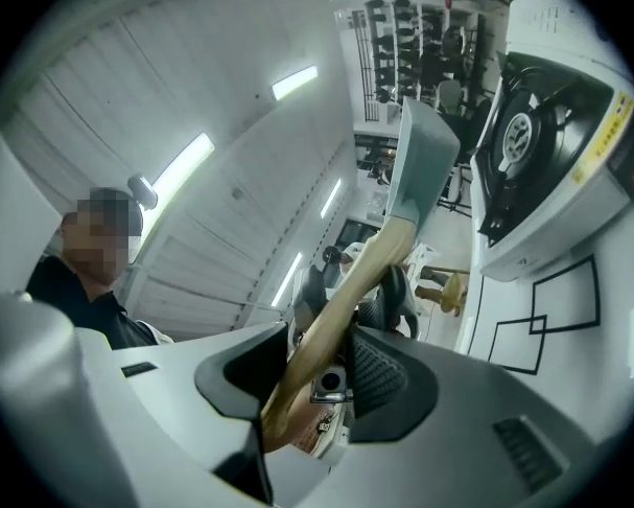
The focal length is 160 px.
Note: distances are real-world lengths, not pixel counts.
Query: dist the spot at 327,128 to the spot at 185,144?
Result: roughly 3.09 meters
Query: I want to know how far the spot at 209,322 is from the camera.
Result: roughly 2.18 meters
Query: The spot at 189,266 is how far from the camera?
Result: roughly 1.70 meters
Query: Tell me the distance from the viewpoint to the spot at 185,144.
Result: roughly 1.17 meters
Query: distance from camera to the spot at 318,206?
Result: roughly 3.84 meters
